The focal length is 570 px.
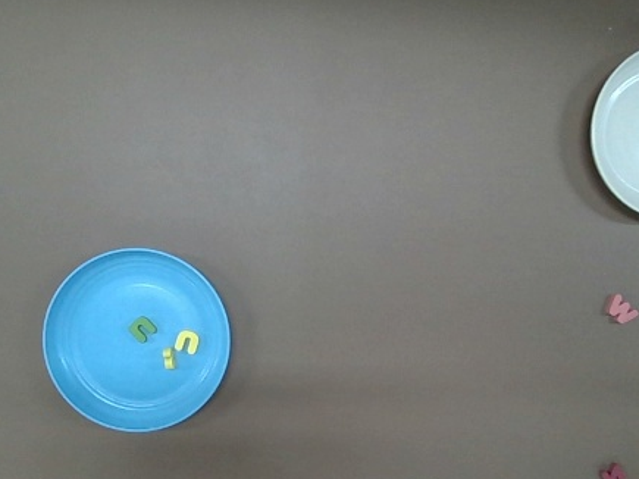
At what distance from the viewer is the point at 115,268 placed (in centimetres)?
59.8

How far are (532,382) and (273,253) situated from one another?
33.6 cm

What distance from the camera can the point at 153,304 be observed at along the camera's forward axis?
0.606 m

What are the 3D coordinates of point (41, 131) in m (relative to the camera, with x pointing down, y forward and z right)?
(-0.117, 0.602, -0.300)

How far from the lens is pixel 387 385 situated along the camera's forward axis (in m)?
0.645

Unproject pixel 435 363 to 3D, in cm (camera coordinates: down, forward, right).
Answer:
(14.2, 65.3, 13.2)

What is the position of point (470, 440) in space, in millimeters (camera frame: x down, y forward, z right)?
(233, 657, 175)

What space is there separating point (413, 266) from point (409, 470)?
23.6 cm

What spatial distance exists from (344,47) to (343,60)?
0.57 inches

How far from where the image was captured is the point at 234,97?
2.063ft

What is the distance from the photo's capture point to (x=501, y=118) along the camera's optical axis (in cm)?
66.7

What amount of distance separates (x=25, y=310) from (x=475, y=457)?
0.536 meters

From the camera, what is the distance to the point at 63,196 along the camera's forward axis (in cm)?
60.4

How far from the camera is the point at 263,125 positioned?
0.632 meters

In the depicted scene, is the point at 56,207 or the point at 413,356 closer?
the point at 56,207

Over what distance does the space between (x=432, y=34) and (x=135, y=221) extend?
15.26 inches

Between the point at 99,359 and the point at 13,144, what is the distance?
0.818 ft

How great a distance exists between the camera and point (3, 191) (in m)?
0.596

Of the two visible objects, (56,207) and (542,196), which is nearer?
(56,207)

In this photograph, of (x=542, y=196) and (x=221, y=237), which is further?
(x=542, y=196)

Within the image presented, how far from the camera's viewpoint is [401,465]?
25.42 inches
